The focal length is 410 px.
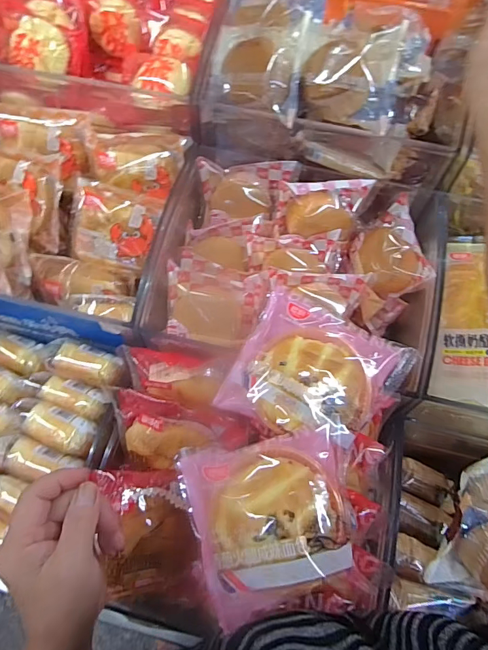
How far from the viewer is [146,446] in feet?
1.40

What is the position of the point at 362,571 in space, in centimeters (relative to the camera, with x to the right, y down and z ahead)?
(9.6, 20.1, 33.6)

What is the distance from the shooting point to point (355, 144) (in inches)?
19.92

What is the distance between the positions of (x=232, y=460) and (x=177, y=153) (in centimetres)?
37.7

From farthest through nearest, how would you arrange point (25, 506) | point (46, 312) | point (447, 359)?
1. point (46, 312)
2. point (447, 359)
3. point (25, 506)

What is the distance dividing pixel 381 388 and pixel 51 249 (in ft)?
1.44

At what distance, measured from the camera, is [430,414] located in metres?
0.50

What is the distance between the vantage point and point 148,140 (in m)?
0.52

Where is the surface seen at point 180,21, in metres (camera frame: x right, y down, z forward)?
(-0.079, -0.374, 0.507)

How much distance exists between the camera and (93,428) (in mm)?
443

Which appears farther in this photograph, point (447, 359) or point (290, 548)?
point (447, 359)

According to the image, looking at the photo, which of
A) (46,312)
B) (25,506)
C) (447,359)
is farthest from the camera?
(46,312)

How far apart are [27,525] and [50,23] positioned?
0.57 metres

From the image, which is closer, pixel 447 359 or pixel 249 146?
pixel 447 359

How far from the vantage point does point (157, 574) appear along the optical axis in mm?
396

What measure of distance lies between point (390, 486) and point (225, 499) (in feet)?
0.61

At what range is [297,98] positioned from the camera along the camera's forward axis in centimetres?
43.7

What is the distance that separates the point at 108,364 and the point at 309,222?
0.28 metres

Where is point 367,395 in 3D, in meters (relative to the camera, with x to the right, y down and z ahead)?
(0.113, 0.065, 0.377)

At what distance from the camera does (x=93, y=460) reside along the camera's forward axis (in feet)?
1.43

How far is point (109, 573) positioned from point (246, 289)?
31.0 cm

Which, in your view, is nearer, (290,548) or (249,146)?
(290,548)

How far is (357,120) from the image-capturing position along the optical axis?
456 mm
